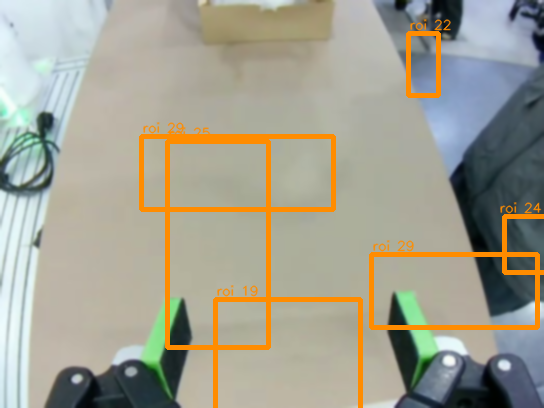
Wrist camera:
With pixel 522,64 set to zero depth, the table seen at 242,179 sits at -168 cm.
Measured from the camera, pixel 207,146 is 55 cm away.
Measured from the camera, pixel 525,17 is 255 cm away.
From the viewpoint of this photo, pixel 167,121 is 57 cm away.
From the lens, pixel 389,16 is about 230 cm away.
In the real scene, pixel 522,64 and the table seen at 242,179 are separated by 268 cm, point to point.
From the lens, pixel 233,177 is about 52 cm away.
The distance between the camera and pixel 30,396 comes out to 36 cm.
